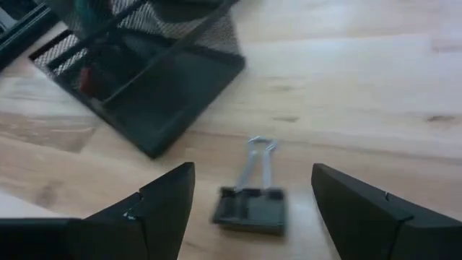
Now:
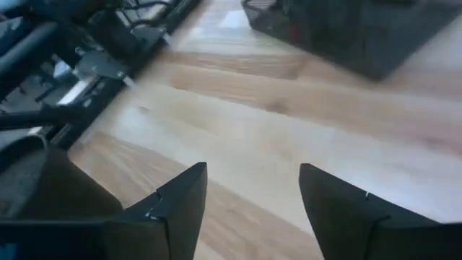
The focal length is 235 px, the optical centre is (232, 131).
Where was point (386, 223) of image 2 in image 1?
on the gripper
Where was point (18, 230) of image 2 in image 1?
on the gripper
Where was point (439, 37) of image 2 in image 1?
[223, 94]
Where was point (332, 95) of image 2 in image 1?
[107, 176]
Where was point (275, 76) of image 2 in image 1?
[61, 148]
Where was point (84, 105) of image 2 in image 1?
out of view
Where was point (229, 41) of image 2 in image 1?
[36, 96]
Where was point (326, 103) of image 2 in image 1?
[98, 189]
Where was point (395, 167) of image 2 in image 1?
out of view
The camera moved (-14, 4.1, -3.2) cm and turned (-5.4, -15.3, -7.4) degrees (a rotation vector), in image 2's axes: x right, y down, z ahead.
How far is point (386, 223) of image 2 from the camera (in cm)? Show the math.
Match in image 1: it moves with the camera, so can't triangulate
Depth ≈ 5.6 cm
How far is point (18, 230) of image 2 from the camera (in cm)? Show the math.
Match in image 1: it moves with the camera, so can't triangulate
Depth ≈ 3.5 cm
